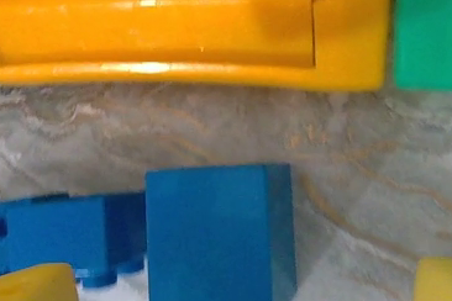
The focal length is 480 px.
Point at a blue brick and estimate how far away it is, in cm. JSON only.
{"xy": [94, 233], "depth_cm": 12.6}
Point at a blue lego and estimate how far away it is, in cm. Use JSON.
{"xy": [220, 221], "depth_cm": 11.6}
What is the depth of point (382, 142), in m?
0.137
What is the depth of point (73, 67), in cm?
12.8
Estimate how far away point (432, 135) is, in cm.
13.3
